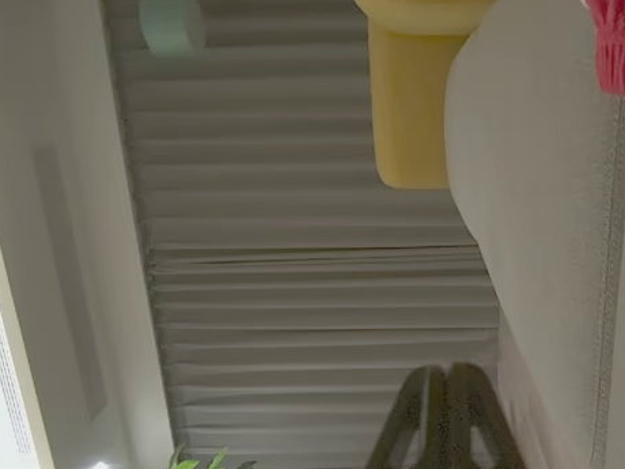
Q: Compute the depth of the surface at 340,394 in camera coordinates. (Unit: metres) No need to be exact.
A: About 4.04 metres from the camera.
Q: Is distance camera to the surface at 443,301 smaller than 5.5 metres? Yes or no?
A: yes
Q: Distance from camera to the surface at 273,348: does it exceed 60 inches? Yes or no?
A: yes
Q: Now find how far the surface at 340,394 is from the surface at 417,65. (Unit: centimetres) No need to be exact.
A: The distance is about 209 centimetres.
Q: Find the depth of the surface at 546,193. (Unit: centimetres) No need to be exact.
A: Around 67 centimetres.
